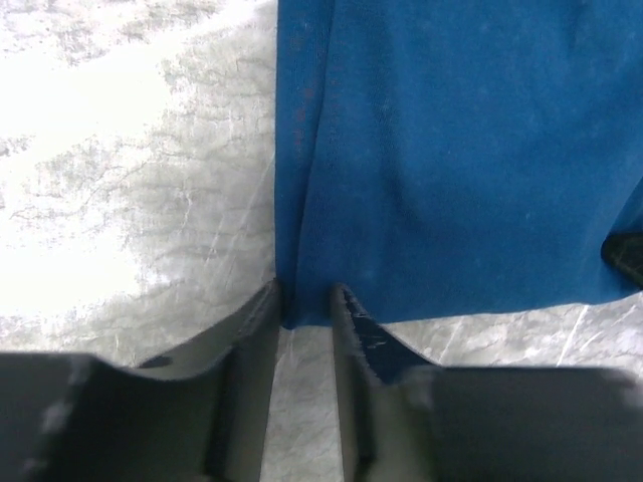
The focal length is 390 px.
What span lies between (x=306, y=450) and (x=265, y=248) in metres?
0.093

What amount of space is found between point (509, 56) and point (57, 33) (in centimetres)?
16.1

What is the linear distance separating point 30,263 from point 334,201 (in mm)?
103

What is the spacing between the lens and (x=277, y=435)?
0.166 m

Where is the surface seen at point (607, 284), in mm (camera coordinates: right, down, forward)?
(151, 22, 204)

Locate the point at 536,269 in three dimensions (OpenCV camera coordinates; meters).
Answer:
(0.103, 0.012, 0.186)

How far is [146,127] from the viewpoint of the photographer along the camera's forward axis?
5.02 inches

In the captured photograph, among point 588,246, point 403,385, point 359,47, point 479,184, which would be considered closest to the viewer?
point 403,385

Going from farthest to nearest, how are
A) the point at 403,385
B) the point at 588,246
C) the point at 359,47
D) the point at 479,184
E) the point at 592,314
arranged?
the point at 592,314 > the point at 588,246 > the point at 479,184 > the point at 359,47 > the point at 403,385

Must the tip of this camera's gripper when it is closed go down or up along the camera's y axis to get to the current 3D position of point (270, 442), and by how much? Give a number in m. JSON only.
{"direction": "down", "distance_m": 0.066}

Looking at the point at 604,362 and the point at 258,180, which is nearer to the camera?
the point at 258,180

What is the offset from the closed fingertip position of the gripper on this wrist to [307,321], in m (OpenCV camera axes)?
(0.001, 0.014, 0.009)

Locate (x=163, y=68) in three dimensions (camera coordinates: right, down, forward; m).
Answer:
(-0.051, -0.057, 0.126)

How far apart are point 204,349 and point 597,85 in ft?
0.650

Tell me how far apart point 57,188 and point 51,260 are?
2.3cm

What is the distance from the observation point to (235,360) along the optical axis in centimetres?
9.0

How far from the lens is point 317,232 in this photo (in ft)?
0.493

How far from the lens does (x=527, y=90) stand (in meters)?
0.165

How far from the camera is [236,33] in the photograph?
13.1 cm

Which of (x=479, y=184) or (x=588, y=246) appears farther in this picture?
(x=588, y=246)

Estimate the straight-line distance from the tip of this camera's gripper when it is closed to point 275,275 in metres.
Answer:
0.012

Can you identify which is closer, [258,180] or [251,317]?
[251,317]

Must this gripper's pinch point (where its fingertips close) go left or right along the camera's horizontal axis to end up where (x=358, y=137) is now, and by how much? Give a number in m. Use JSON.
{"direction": "right", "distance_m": 0.020}

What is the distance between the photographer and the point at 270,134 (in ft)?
0.464

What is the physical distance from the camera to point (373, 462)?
68 mm

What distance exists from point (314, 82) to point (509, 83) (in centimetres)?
8.4

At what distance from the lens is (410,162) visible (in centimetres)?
15.5
